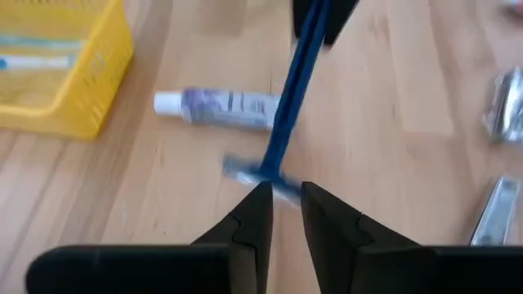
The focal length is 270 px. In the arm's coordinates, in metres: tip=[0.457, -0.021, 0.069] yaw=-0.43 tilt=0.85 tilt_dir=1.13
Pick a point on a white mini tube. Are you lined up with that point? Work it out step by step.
White mini tube: at (217, 106)
Spot straight below the gripper: (277, 231)
Offset right in the picture ≈ -0.041 m
Offset up in the picture ≈ 0.080 m
Picture right, in the arm's axes = (cos(yaw), sin(yaw)) = (cos(-0.43), sin(-0.43)) = (0.909, -0.417)
Picture up, in the arm's axes = (-sin(yaw), cos(yaw)) = (0.417, 0.909)
Move = offset right × picture right + offset up × picture up = -0.041 × (0.909, -0.417) + 0.080 × (0.417, 0.909) = (-0.004, 0.090) m
New position = tip + move = (0.457, -0.021) + (-0.004, 0.090) = (0.453, 0.069) m
Distance to move = √((-0.004)² + 0.090²) = 0.090 m
Lined up (within 0.02 m)? 0.090 ≥ 0.02, so no
